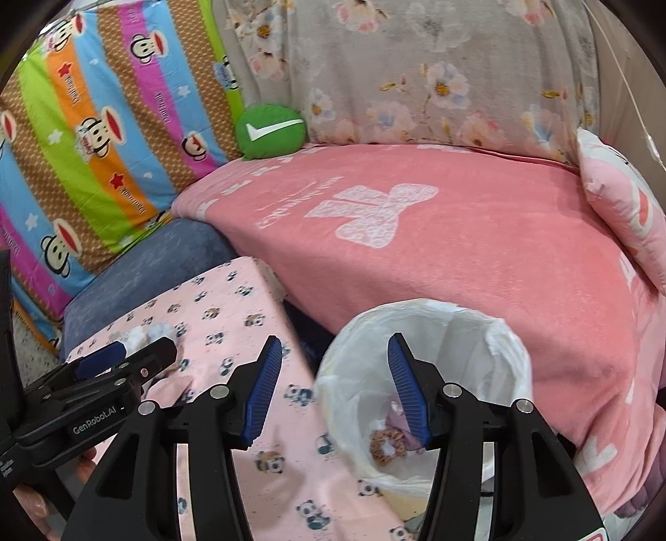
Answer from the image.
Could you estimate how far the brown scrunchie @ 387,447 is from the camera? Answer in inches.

14.4 in

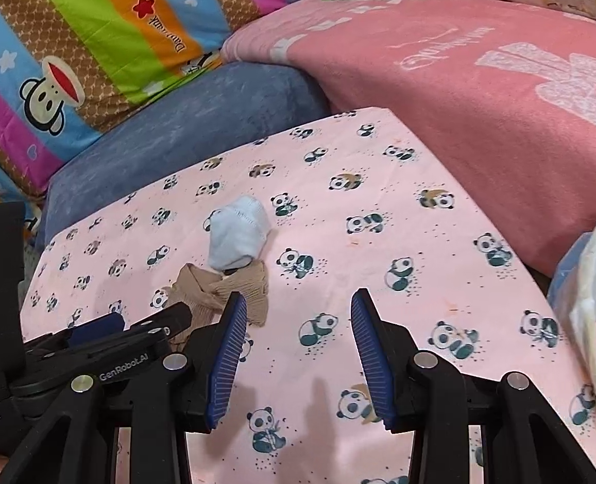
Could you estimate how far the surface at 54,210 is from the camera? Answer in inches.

22.6 in

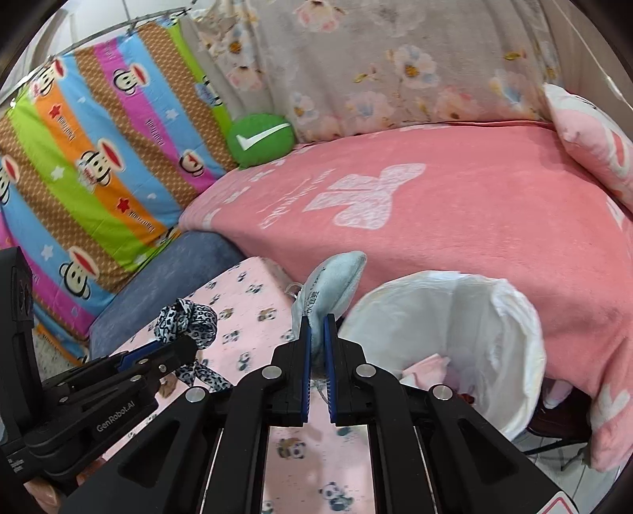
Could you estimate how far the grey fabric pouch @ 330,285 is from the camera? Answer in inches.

5.2 in

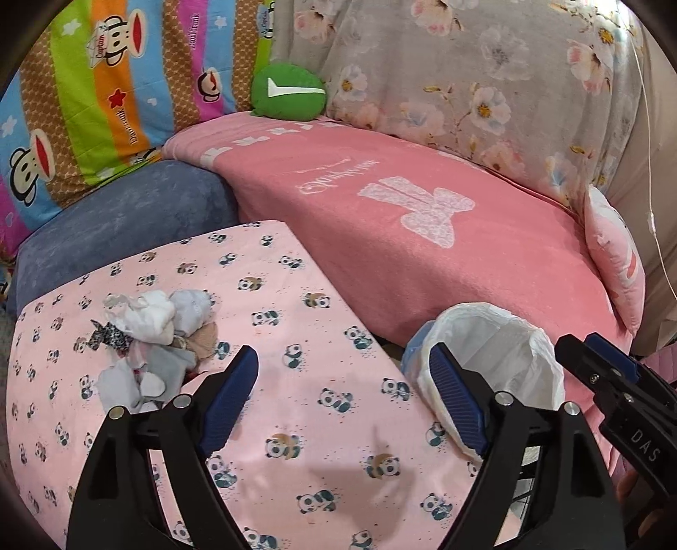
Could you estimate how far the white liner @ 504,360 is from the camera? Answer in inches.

14.9 in

